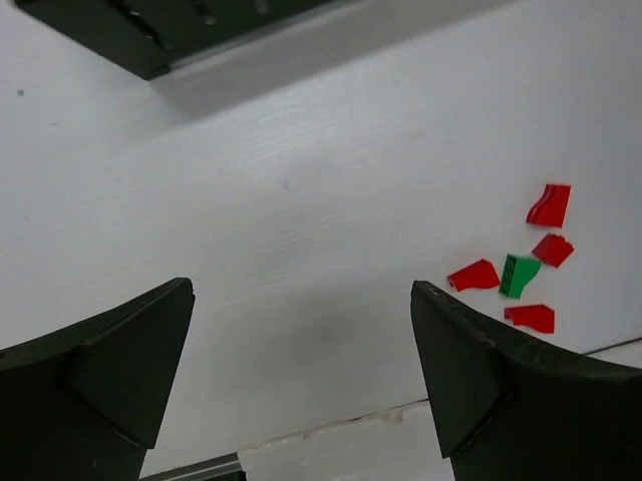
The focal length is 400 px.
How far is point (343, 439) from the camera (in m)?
0.331
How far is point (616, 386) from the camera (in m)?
0.048
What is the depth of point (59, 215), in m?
0.296
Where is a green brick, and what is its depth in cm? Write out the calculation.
Pixel: (520, 270)
Opposite edges: (514, 297), (525, 256)
Size in pixels = sqrt((525 - 514)^2 + (297 - 256)^2) = 42 px
Real size: about 3.3 cm
Depth = focal length * real size / size in pixels = 400 * 3.3 / 42 = 31.4 cm
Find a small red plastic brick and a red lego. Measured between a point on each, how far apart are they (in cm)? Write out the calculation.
Small red plastic brick: at (477, 276), depth: about 30.2 cm
Red lego: at (547, 212), depth: about 28.7 cm
Gap across the image: about 6.6 cm
Depth gap = 30.2 - 28.7 = 1.5 cm
Total distance = sqrt(gap across the image^2 + depth gap^2) = sqrt(6.6^2 + 1.5^2) = 6.8 cm
